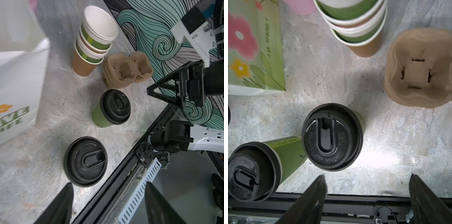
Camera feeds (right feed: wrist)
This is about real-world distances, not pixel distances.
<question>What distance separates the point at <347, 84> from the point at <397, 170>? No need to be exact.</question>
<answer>21 cm</answer>
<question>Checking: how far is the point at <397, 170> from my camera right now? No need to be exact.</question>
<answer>25 cm</answer>
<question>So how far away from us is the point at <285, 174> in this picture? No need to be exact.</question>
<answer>24 cm</answer>
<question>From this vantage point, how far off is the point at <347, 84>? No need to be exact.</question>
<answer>28 cm</answer>
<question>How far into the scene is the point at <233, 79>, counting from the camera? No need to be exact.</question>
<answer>24 cm</answer>
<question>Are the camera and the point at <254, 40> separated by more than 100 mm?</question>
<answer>Yep</answer>
